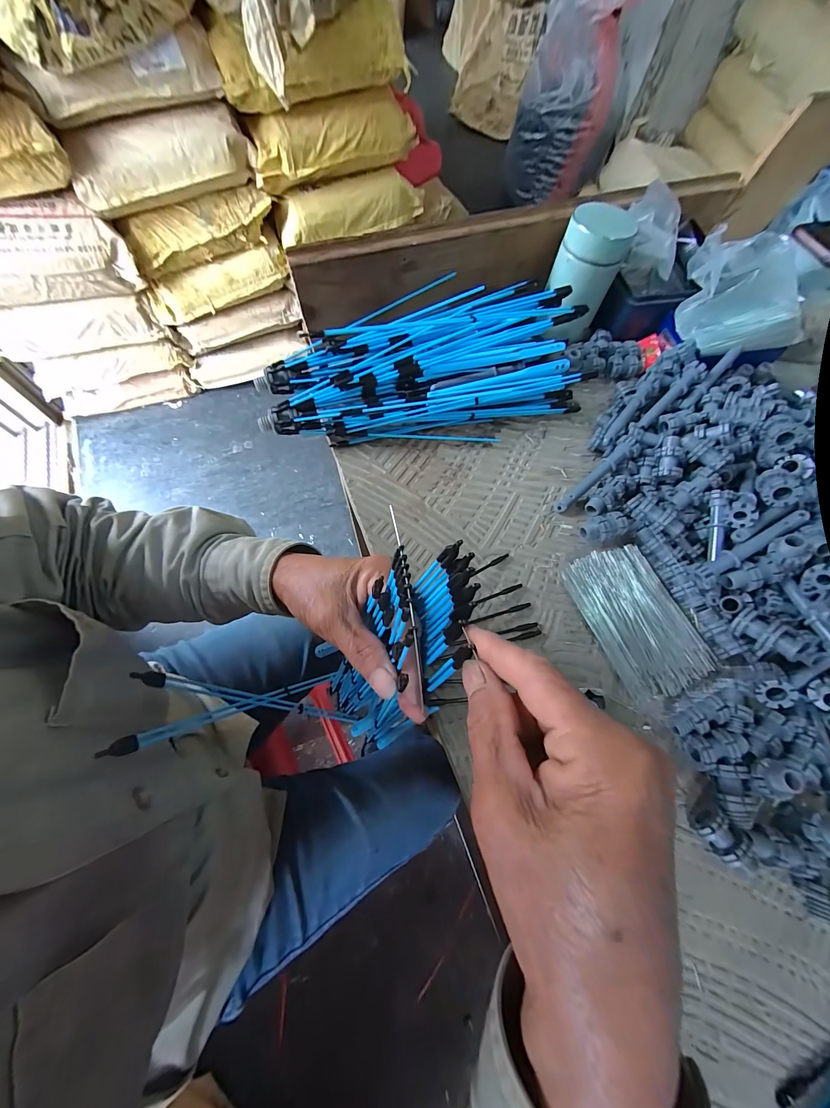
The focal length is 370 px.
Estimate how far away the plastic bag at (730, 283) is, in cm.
37.8
